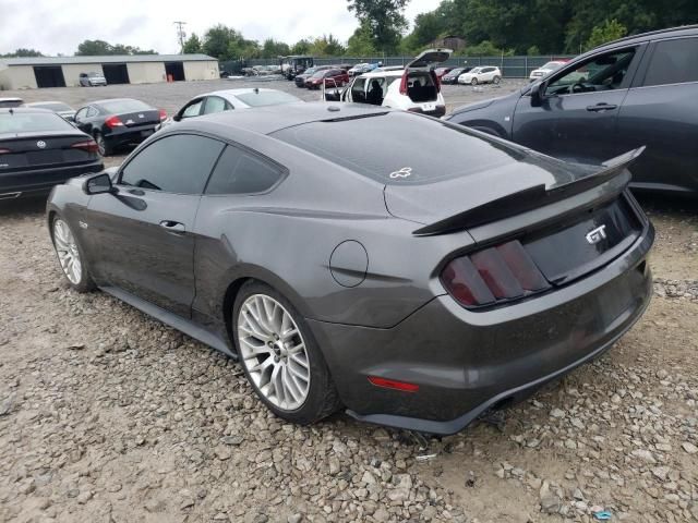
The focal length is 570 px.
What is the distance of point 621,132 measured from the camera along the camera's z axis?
16.8 ft

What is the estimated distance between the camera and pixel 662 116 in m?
4.86

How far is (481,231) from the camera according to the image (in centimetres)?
209

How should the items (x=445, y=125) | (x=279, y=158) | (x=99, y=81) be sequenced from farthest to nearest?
(x=99, y=81) > (x=445, y=125) > (x=279, y=158)

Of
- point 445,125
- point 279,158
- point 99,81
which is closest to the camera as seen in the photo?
point 279,158

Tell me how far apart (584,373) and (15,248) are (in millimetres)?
5871

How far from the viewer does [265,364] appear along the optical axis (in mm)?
2779

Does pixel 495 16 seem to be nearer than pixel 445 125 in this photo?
No

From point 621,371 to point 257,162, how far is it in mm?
2178

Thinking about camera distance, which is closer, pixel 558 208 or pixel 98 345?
pixel 558 208

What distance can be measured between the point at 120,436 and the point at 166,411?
26 centimetres

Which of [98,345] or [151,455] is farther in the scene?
[98,345]

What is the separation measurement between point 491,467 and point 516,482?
0.12 m

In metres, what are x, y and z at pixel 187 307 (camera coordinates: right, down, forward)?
(-0.92, 0.26, 3.22)

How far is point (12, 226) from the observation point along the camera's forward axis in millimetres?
7195

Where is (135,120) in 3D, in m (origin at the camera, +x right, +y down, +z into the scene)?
(-4.92, -3.26, 13.09)

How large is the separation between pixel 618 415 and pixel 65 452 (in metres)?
2.60

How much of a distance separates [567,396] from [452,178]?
1245 millimetres

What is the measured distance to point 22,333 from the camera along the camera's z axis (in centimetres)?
400

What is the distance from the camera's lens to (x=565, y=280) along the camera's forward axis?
7.36 ft

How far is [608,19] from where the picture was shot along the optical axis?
5384cm

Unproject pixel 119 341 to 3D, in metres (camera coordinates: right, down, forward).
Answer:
(-1.53, 0.53, 3.77)

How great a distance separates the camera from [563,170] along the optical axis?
2.72 meters
